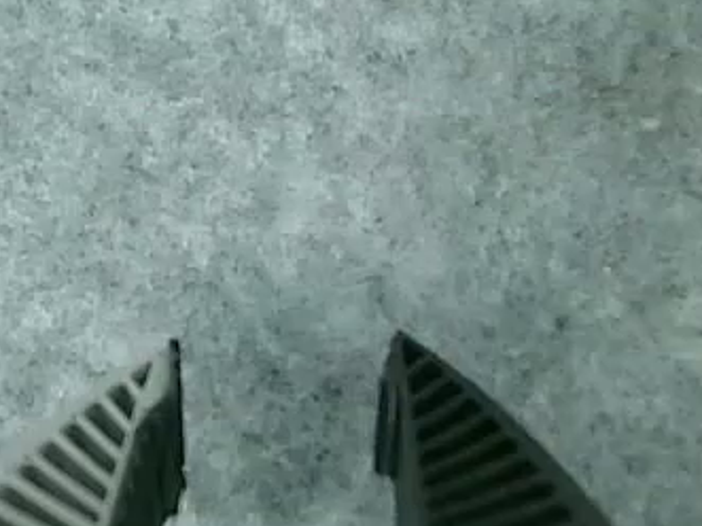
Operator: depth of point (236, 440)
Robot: 6.9 inches
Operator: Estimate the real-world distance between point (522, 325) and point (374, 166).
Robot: 1.6 inches
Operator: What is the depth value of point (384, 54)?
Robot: 7.2 inches
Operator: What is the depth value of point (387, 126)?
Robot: 7.2 inches
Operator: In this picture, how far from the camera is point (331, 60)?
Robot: 7.2 inches
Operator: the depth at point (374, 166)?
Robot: 7.2 inches
